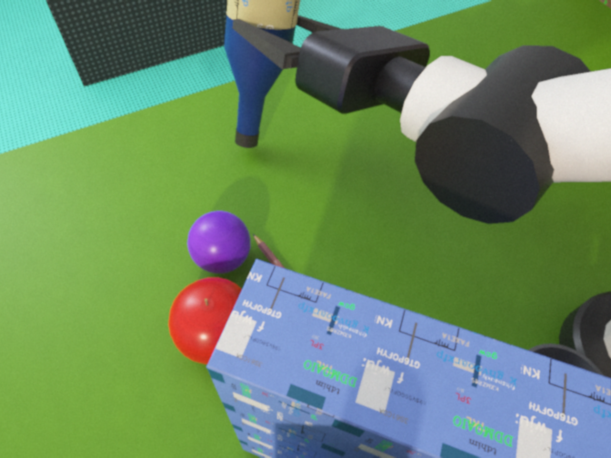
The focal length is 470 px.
Depth reading at the ball at pixel (218,242)? A rough figure will do. Don't use digits.
Answer: Eighteen inches.
What's the difference between how far pixel (274,105) is and how far pixel (304,288) is from the camera? A rough figure will do. Don't use digits.
Answer: Seventeen inches.
Along the viewing direction, how far away is pixel (503,57)? A rough figure will do. Don't use digits.
Answer: Fifteen inches.
From where this photo was taken, how far away is the bottle at pixel (254,63)? A rough figure will do. Don't use digits.
Answer: Twenty inches.
What's the camera depth reading for pixel (565,387)? A rough figure will do. Don't use digits.
Answer: Eight inches.
How far away does pixel (246,122) sit from the point where this was shot? A rough figure will do. Don't use digits.
Answer: Twenty-two inches.
